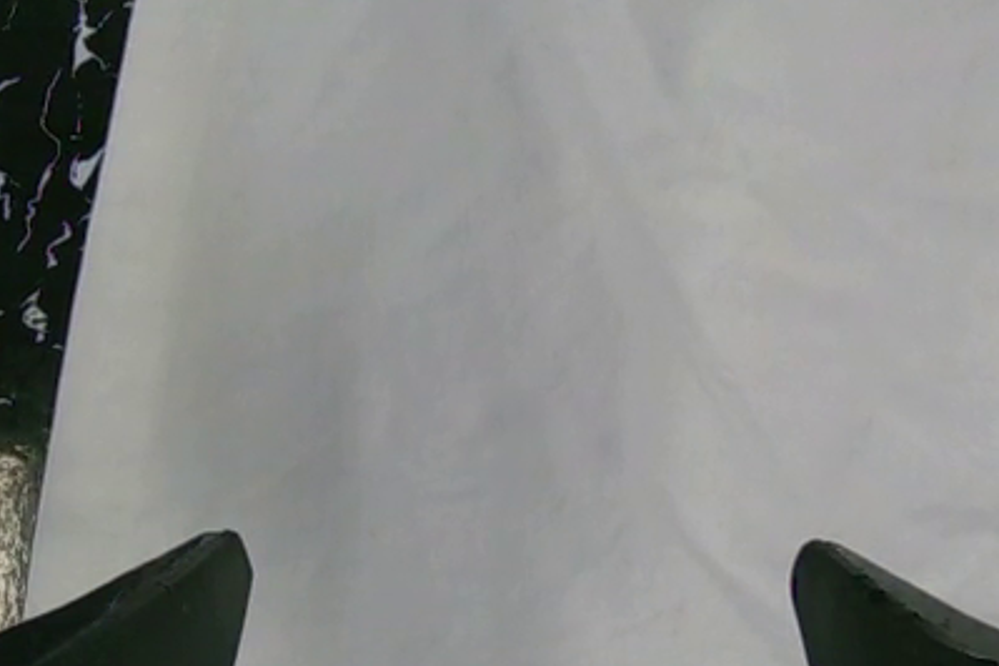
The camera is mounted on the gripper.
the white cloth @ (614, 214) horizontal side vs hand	Right.
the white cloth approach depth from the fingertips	192 millimeters.
